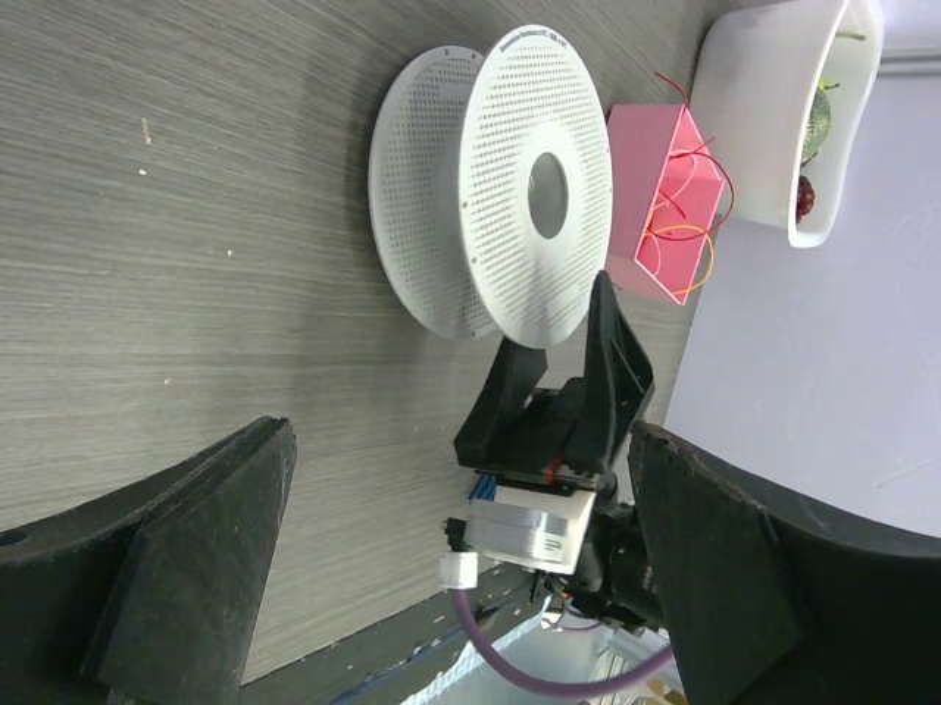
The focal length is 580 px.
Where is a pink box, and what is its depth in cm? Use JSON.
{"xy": [655, 256], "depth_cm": 67.1}
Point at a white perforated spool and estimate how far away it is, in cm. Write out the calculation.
Location: (413, 172)
Opposite edges: (421, 55), (435, 333)
Size in pixels = √((435 - 421)² + (333 - 55)²) = 278 px
True size ≈ 18.3 cm
Depth = focal length · true size / size in pixels = 580 · 18.3 / 278 = 38.2 cm
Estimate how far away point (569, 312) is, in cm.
41.4
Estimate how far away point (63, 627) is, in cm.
6.3
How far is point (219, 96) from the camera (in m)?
0.274
